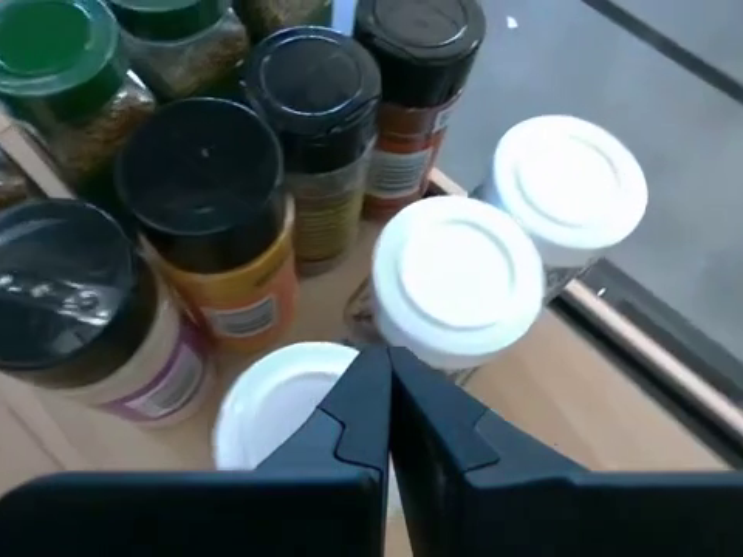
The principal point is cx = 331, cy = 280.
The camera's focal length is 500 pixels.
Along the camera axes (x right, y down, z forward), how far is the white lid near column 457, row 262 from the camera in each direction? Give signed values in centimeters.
3.0, -0.5, 12.8
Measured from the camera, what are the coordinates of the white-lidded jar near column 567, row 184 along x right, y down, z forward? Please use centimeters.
6.3, -2.7, 14.0
